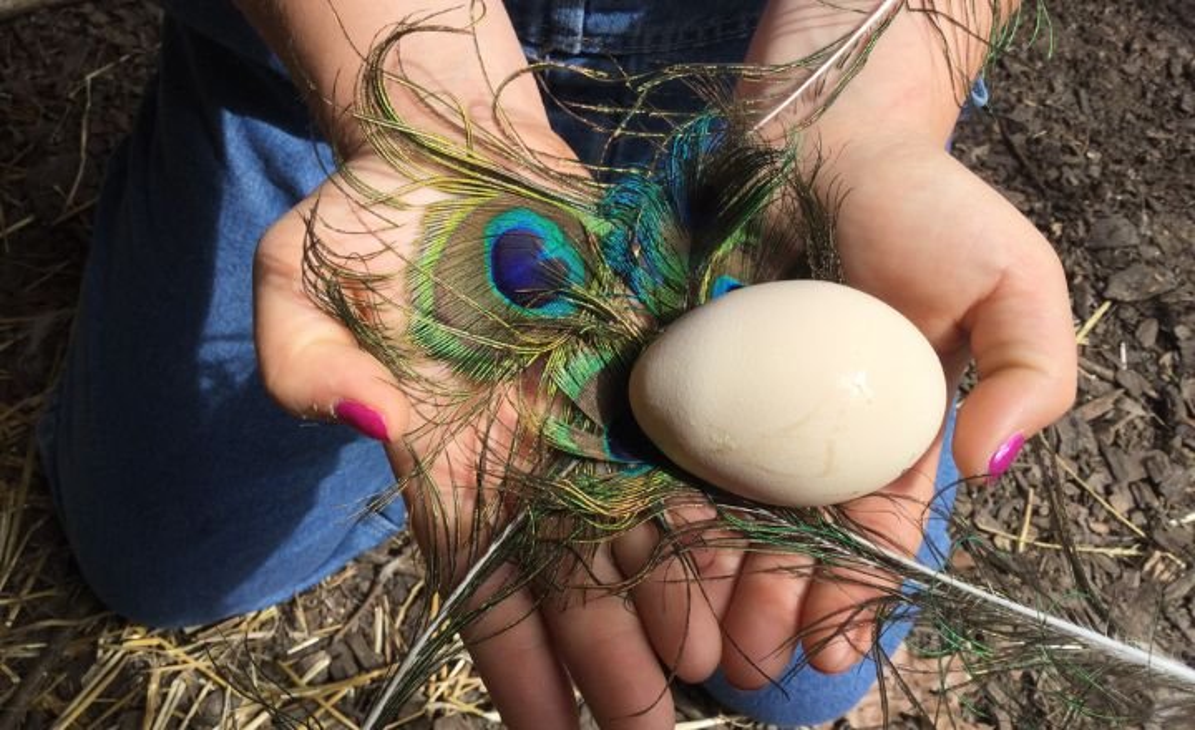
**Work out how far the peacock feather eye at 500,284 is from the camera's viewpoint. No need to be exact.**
Roughly 0.40 m.

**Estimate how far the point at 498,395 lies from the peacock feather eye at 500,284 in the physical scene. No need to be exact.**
~0.03 m

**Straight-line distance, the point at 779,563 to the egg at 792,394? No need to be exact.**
Around 0.04 m.

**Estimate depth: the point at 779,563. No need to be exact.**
Around 0.38 m.

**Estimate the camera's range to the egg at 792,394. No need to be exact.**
The depth is 0.36 m.

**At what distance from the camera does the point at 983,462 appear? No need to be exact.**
Approximately 0.37 m.

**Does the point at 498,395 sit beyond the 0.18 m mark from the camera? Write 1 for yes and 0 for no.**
1

